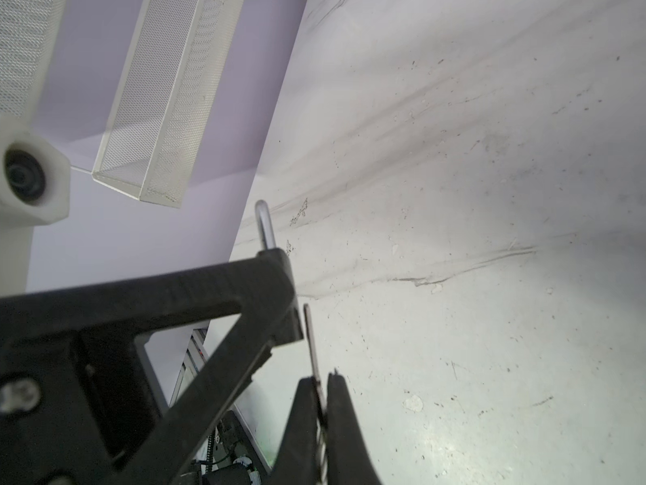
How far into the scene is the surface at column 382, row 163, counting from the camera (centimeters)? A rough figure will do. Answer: ~31 cm
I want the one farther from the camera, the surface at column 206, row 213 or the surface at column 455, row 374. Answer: The surface at column 206, row 213
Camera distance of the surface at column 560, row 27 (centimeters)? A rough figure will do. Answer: ~21 cm
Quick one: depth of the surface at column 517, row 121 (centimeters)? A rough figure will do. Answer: ~22 cm
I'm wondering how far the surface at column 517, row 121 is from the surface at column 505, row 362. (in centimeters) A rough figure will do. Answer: ~18 cm
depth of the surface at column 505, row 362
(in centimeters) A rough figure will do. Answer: ~20 cm
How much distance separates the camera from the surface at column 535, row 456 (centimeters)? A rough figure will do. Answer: ~18 cm
